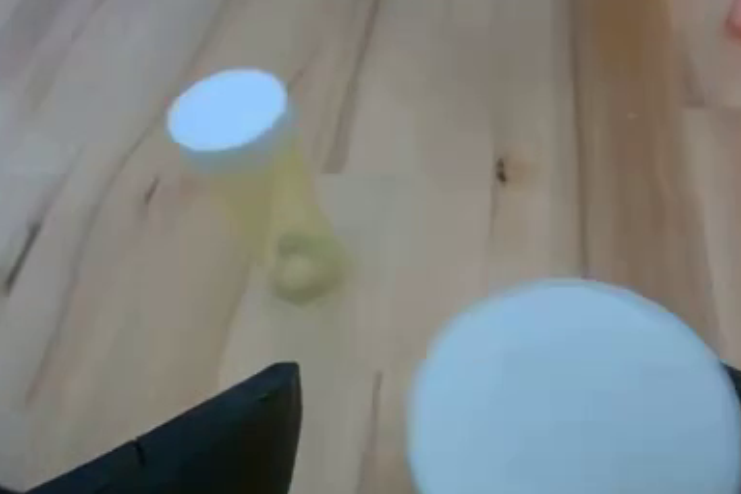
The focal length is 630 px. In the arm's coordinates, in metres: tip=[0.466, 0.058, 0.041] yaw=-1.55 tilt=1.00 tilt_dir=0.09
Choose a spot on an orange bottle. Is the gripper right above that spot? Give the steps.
Orange bottle: at (576, 439)
Going straight down, the gripper lands at: (490, 389)
Gap right in the picture ≈ 0.011 m
Gap up in the picture ≈ -0.018 m
Picture right, in the arm's axes = (cos(yaw), sin(yaw)) = (cos(-1.55), sin(-1.55)) = (0.021, -1.000)
Picture up, in the arm's axes = (-sin(yaw), cos(yaw)) = (1.000, 0.021)
Move = gap right × picture right + gap up × picture up = 0.011 × (0.021, -1.000) + (-0.018) × (1.000, 0.021) = (-0.018, -0.011) m
New position = tip + move = (0.466, 0.058) + (-0.018, -0.011) = (0.448, 0.047) m
Distance to move = √((-0.018)² + (-0.011)²) = 0.021 m
Lined up (within 0.02 m)? 0.021 ≥ 0.02, so no
